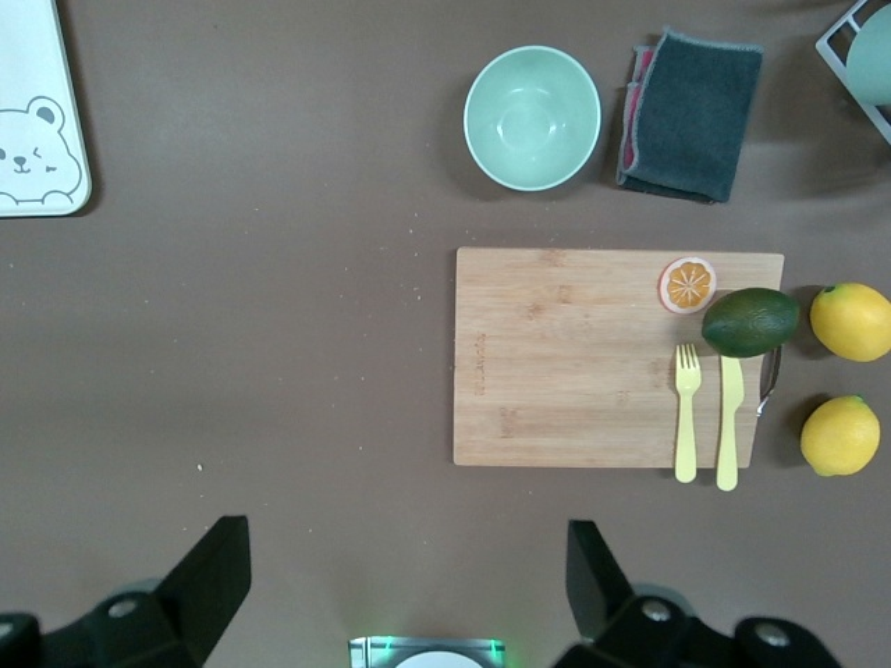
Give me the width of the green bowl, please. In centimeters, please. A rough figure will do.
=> ~12 cm
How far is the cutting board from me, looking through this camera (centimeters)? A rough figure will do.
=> ~56 cm
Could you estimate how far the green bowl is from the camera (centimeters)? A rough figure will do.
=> ~51 cm
